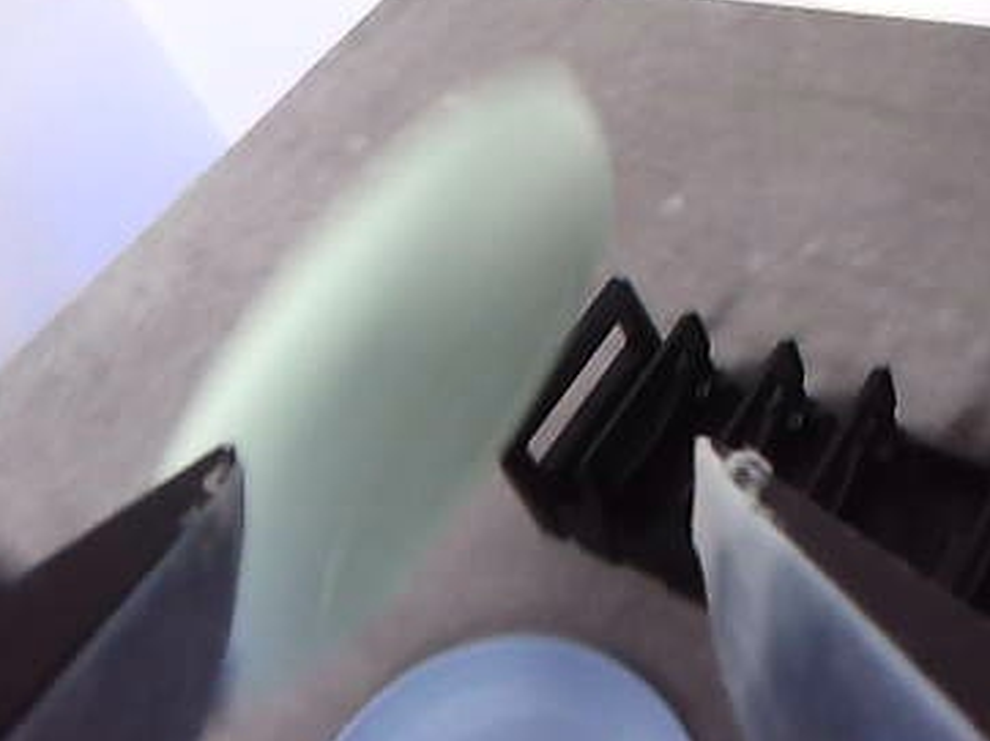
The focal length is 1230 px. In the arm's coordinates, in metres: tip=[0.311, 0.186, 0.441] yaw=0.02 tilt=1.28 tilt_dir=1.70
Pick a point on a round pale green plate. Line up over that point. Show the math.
Round pale green plate: pixel (389, 359)
Spot straight below the gripper: below the picture
Gap right in the picture ≈ -0.068 m
Gap up in the picture ≈ 0.151 m
Picture right, in the arm's axes = (cos(yaw), sin(yaw)) = (cos(0.02), sin(0.02)) = (1.000, 0.020)
Picture up, in the arm's axes = (-sin(yaw), cos(yaw)) = (-0.020, 1.000)
Move = gap right × picture right + gap up × picture up = -0.068 × (1.000, 0.020) + 0.151 × (-0.020, 1.000) = (-0.071, 0.150) m
Target = tip + move = (0.311, 0.186) + (-0.071, 0.150) = (0.240, 0.336) m
Length of the move = √((-0.071)² + 0.150²) = 0.166 m
Lined up before the move (within 0.02 m)? 0.166 ≥ 0.02, so no
